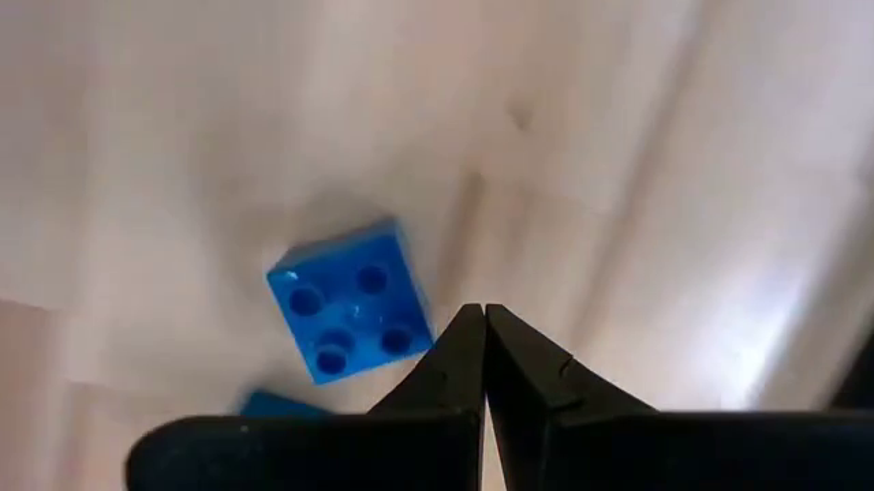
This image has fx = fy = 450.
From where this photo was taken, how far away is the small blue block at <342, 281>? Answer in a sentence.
The camera is separated from the small blue block at <342, 281> by 4.2in.
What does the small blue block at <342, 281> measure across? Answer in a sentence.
Side to side, the width of the small blue block at <342, 281> is about 1.2in.
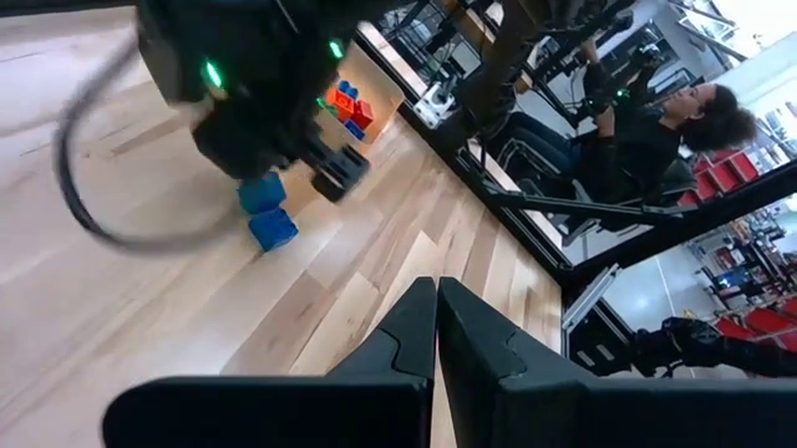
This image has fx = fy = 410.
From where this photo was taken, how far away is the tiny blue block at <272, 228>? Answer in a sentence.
The camera is separated from the tiny blue block at <272, 228> by 14.5in.
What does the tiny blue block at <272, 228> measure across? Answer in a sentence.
Side to side, the width of the tiny blue block at <272, 228> is about 1.4in.
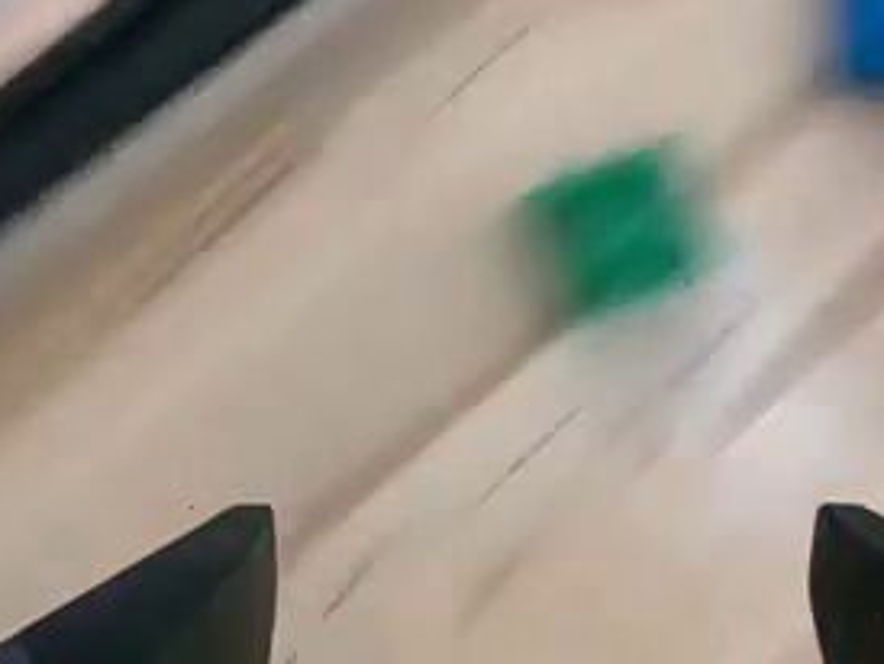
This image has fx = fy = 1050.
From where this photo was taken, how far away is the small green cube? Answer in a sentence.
The camera is separated from the small green cube by 8.6in.
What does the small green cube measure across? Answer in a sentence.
Side to side, the width of the small green cube is about 1.3in.
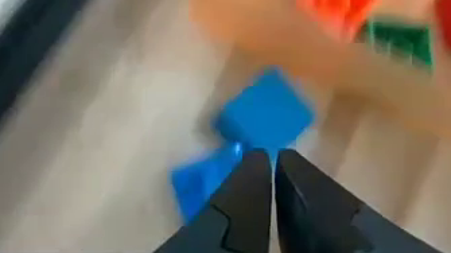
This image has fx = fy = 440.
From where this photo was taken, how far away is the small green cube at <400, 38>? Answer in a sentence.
The camera is separated from the small green cube at <400, 38> by 8.6in.
